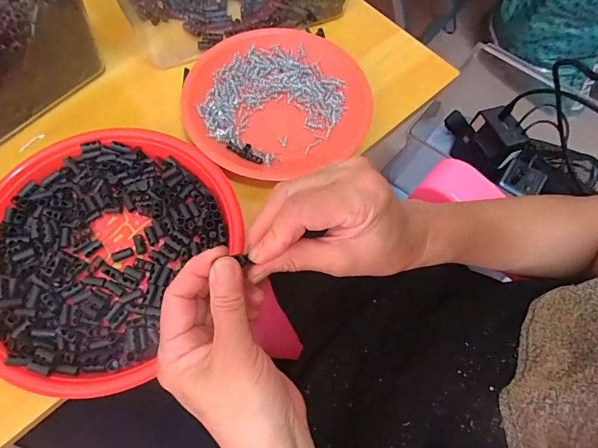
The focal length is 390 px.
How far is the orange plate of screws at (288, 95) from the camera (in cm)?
43.0
